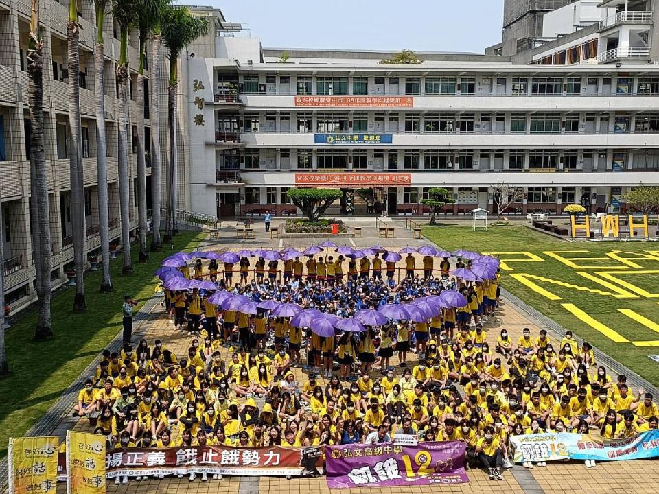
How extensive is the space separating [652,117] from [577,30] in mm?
15437

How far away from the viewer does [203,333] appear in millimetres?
17641

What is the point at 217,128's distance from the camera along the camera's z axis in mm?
53500

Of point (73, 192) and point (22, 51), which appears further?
point (22, 51)

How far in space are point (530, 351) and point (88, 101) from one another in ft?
84.9

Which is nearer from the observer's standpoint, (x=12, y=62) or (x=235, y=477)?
(x=235, y=477)

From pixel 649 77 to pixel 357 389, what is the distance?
175ft

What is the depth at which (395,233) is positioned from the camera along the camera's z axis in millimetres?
44500

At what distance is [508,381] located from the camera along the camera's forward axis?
14828mm

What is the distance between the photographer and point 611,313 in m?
23.8

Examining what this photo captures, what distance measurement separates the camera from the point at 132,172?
41.0 metres

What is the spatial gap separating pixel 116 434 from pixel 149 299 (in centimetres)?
1354

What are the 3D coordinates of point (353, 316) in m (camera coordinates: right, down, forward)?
(0.68, 1.94, 17.09)

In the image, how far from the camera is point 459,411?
43.4ft

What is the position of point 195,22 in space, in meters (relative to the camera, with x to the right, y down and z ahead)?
(-9.10, -15.24, 41.69)

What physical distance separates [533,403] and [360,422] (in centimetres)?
407

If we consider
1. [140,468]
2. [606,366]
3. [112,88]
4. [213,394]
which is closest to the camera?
[140,468]

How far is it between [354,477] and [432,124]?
156ft

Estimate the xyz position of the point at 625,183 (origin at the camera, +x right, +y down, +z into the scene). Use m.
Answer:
(26.76, -5.75, 55.69)

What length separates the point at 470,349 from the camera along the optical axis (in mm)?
16750

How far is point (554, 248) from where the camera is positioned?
3844cm

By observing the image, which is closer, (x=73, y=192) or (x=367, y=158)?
(x=73, y=192)

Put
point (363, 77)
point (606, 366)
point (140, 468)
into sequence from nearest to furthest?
point (140, 468) → point (606, 366) → point (363, 77)
